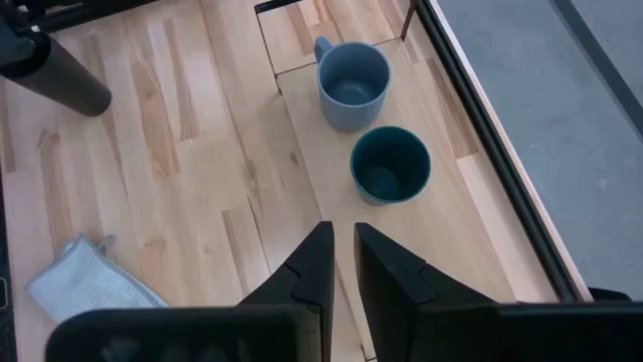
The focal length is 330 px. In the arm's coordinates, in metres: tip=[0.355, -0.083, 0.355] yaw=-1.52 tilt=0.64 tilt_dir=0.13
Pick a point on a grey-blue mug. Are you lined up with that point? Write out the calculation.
Grey-blue mug: at (354, 69)
Spot straight below the gripper: (344, 264)
Error right in the image ≈ 0.018 m
Error up in the image ≈ 0.249 m
Image right, in the arm's axes = (cos(yaw), sin(yaw)) = (cos(-1.52), sin(-1.52)) = (0.051, -0.999)
Image up, in the arm's axes = (-sin(yaw), cos(yaw)) = (0.999, 0.051)
Move = error right × image right + error up × image up = 0.018 × (0.051, -0.999) + 0.249 × (0.999, 0.051) = (0.250, -0.005) m
Target = tip + move = (0.355, -0.083) + (0.250, -0.005) = (0.605, -0.088) m
Distance to move = √(0.250² + (-0.005)²) = 0.250 m
Lined up (within 0.02 m)? 0.250 ≥ 0.02, so no
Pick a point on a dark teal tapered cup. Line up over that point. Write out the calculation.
Dark teal tapered cup: at (389, 157)
Spot straight below the gripper: (344, 264)
Error right in the image ≈ 0.060 m
Error up in the image ≈ 0.128 m
Image right, in the arm's axes = (cos(yaw), sin(yaw)) = (cos(-1.52), sin(-1.52)) = (0.051, -0.999)
Image up, in the arm's axes = (-sin(yaw), cos(yaw)) = (0.999, 0.051)
Move = error right × image right + error up × image up = 0.060 × (0.051, -0.999) + 0.128 × (0.999, 0.051) = (0.131, -0.053) m
Target = tip + move = (0.355, -0.083) + (0.131, -0.053) = (0.486, -0.136) m
Distance to move = √(0.131² + (-0.053)²) = 0.141 m
Lined up before the move (within 0.02 m)? 0.141 ≥ 0.02, so no
